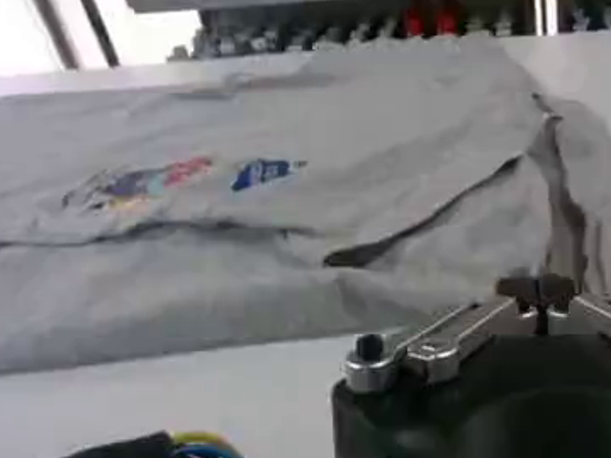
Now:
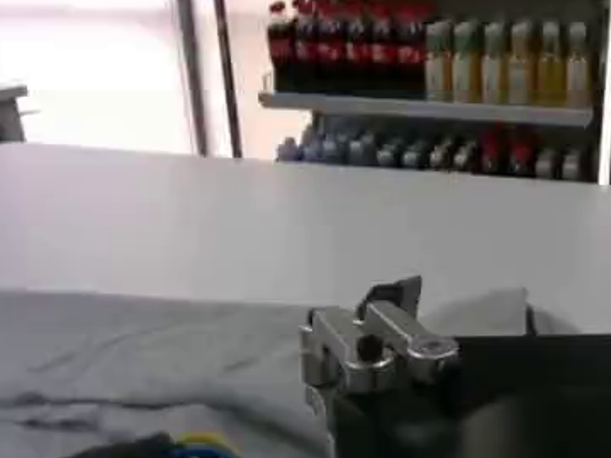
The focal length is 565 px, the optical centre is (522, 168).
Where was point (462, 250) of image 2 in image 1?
[421, 123]
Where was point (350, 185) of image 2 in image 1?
[264, 73]
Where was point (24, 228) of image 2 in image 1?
out of view
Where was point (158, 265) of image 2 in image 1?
[27, 203]
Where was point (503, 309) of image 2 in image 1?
[495, 179]
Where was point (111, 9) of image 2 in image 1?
out of view
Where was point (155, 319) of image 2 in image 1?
[34, 271]
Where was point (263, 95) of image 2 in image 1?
out of view
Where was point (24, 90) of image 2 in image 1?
out of view
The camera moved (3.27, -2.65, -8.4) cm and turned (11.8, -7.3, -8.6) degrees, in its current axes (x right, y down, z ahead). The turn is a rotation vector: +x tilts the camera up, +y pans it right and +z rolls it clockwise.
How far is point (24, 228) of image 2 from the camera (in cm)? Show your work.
Same point in image 1: out of view, so can't triangulate
Estimated depth ≈ 52.1 cm
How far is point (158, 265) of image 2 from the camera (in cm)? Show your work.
Same point in image 1: (27, 203)
Lens distortion: too large to triangulate
Estimated depth ≈ 46.0 cm
